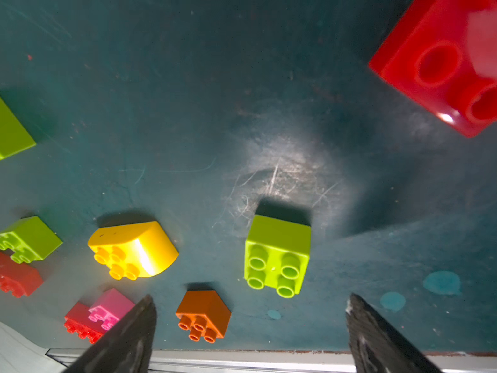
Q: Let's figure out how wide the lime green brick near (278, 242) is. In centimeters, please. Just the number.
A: 3.0
